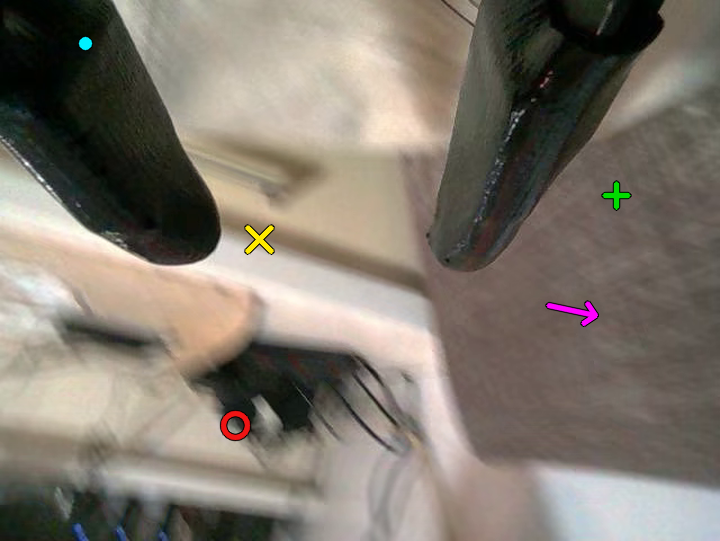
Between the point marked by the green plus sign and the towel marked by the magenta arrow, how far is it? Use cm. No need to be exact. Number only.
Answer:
7
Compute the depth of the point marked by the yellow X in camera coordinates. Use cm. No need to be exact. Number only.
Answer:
38
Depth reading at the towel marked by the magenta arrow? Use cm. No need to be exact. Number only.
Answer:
26
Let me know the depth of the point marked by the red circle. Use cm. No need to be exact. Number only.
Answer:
76
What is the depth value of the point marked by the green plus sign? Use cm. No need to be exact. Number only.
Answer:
24
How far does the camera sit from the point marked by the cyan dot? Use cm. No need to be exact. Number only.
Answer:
6
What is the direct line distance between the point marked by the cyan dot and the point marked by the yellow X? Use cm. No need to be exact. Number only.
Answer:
32
